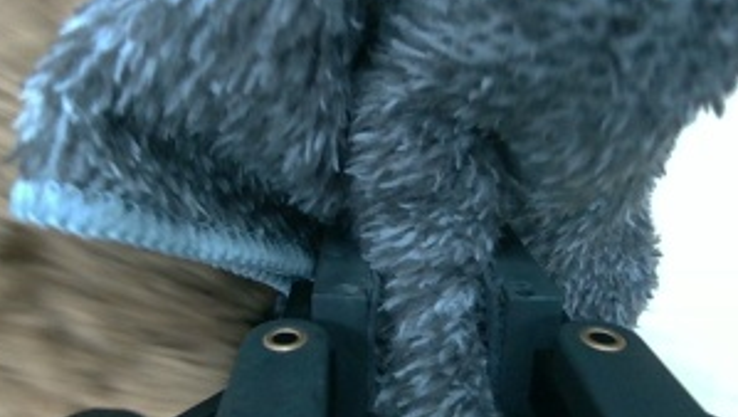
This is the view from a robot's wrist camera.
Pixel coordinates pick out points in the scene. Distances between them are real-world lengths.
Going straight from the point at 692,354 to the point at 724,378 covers 10 mm.
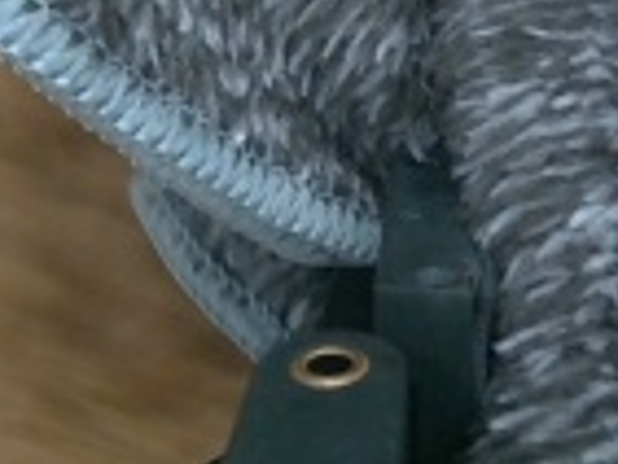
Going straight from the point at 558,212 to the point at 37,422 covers 158 mm.
